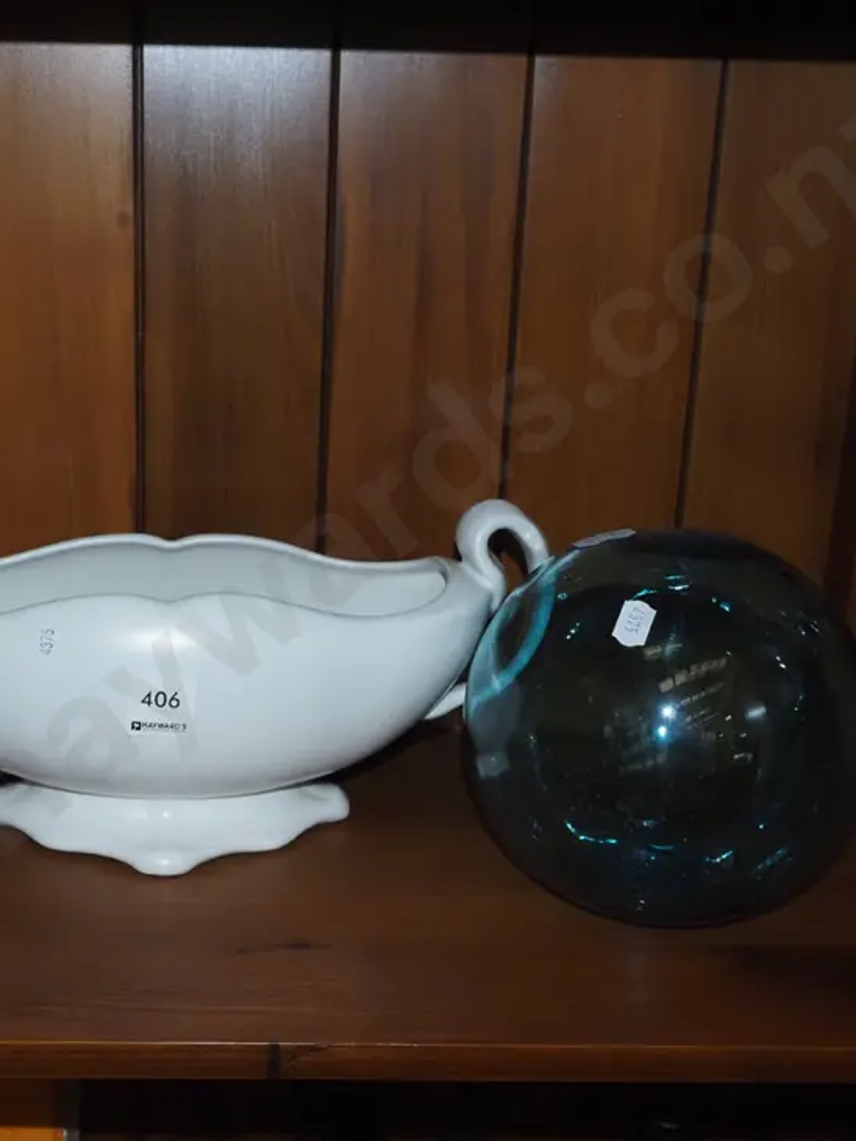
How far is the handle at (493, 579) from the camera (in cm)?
67.6
